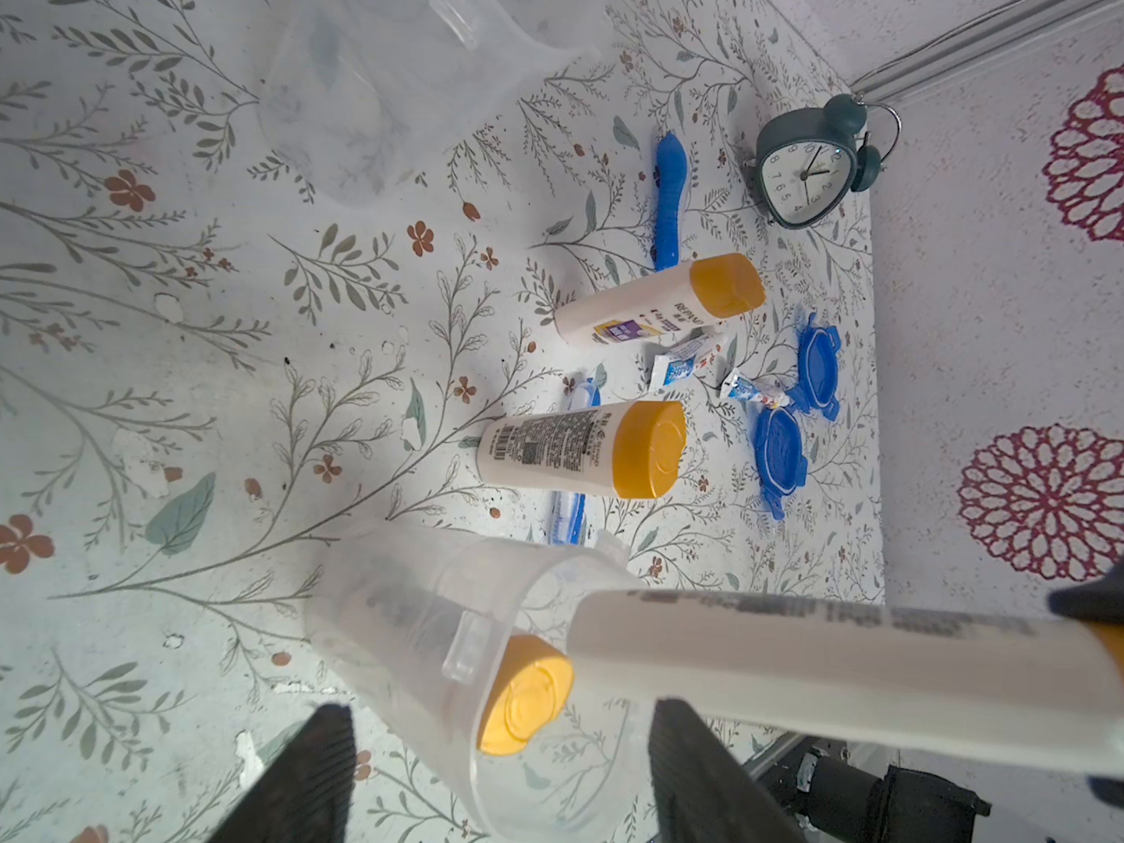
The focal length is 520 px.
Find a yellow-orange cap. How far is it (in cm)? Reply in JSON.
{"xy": [654, 424], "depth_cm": 21.0}
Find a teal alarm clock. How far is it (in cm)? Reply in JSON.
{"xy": [815, 164], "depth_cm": 47.1}
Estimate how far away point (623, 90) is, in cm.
37.1
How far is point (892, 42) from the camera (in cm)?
67.1
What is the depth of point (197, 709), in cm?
20.6
